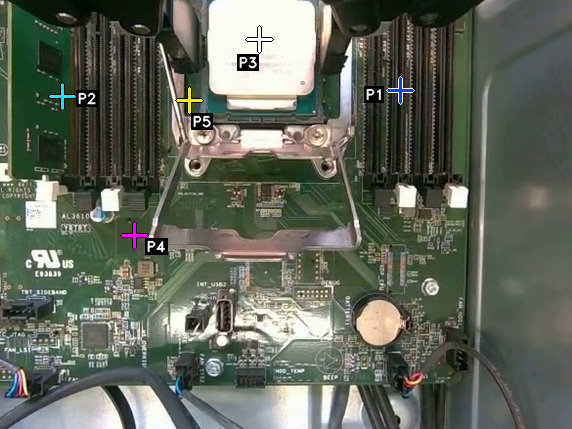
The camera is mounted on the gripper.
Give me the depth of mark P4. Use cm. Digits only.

16.5

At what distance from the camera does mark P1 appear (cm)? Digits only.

16.3

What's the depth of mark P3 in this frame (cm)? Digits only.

15.4

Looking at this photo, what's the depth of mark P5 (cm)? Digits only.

16.2

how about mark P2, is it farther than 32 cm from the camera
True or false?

False

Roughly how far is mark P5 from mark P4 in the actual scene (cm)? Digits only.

6.2

